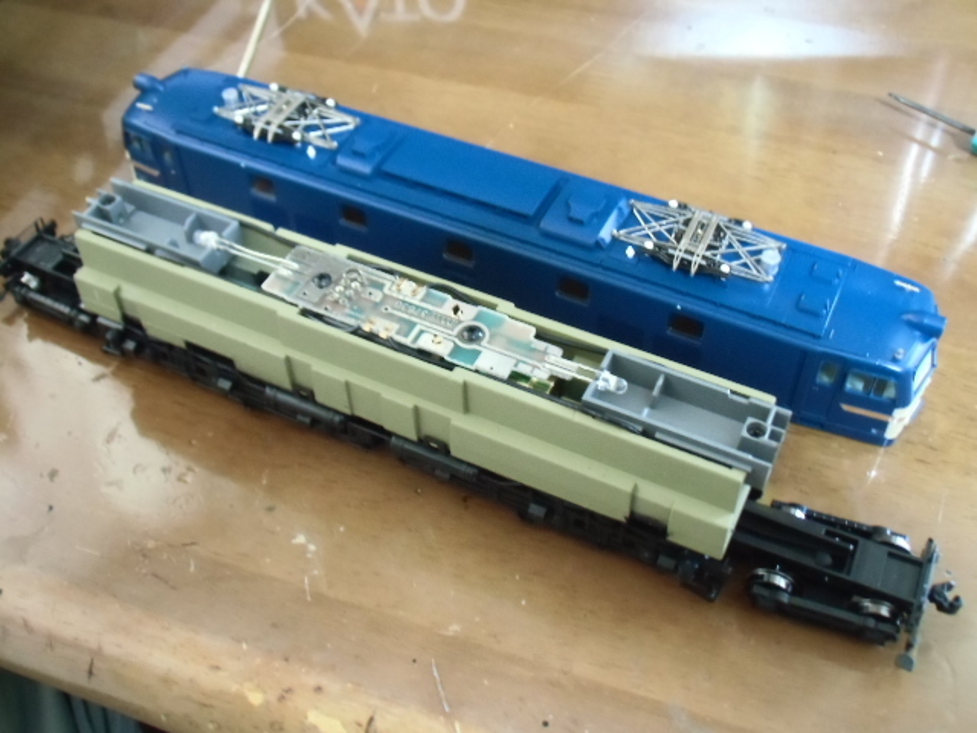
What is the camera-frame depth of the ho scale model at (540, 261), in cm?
28.9
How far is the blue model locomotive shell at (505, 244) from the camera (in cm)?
28.9
